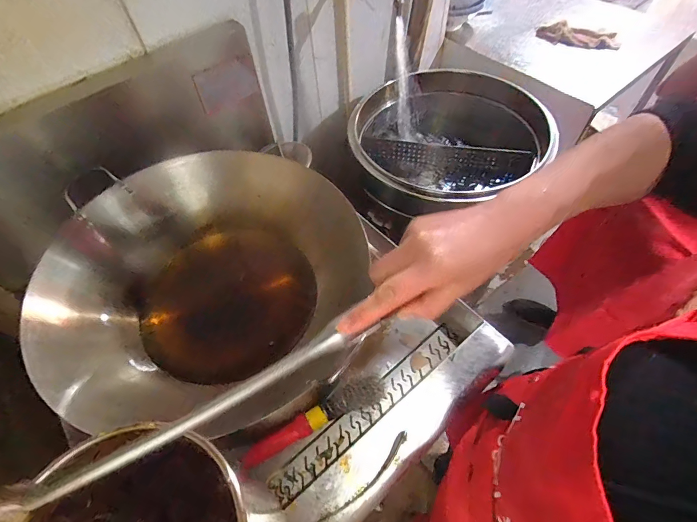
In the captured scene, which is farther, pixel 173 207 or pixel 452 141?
pixel 452 141

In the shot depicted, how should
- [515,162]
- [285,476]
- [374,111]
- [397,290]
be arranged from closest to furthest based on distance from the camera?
[397,290], [285,476], [515,162], [374,111]

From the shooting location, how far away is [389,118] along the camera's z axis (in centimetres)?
121.3

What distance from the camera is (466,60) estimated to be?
1.370m

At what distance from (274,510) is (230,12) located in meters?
1.014

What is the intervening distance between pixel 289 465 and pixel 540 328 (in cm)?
127.5

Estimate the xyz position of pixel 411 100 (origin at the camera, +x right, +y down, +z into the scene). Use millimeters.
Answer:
(192, -491, 1167)

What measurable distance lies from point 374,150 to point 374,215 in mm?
230

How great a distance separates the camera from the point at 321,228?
0.753m

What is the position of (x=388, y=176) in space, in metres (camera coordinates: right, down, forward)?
(0.098, -0.208, 0.940)

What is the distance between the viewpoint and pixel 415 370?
73.2 centimetres

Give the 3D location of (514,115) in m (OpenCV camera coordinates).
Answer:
(0.504, -0.445, 1.165)

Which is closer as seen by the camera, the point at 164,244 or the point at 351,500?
the point at 351,500

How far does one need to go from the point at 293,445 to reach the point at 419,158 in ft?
2.795

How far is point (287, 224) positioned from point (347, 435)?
418mm

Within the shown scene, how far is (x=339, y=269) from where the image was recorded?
0.691 metres

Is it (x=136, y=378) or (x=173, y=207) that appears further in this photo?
(x=173, y=207)

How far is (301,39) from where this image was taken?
3.123 ft

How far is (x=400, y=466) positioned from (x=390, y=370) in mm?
176

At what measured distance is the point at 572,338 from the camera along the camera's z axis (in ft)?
3.172

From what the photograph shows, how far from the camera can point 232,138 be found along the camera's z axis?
1036 millimetres

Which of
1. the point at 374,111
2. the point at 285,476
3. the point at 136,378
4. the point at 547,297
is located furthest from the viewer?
the point at 547,297

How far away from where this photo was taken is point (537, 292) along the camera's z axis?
1.646m
